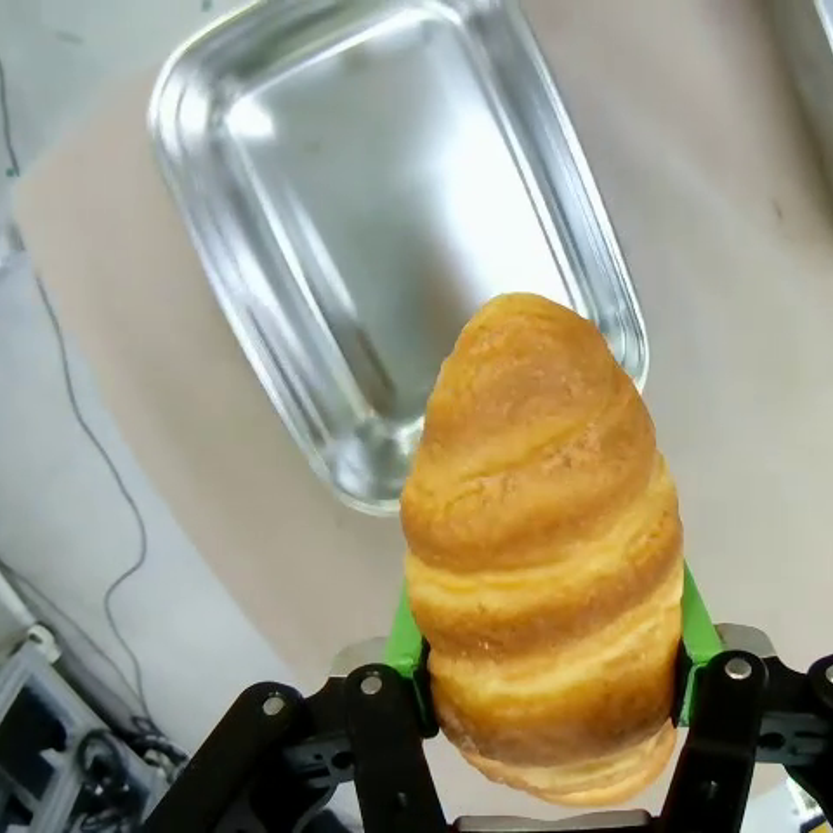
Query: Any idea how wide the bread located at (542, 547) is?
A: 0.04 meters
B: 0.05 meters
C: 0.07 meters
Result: B: 0.05 meters
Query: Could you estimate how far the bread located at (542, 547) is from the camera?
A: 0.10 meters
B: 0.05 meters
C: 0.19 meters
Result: A: 0.10 meters
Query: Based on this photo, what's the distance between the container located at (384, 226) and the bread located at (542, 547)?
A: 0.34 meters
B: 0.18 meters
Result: B: 0.18 meters
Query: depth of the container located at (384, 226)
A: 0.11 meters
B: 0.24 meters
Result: B: 0.24 meters
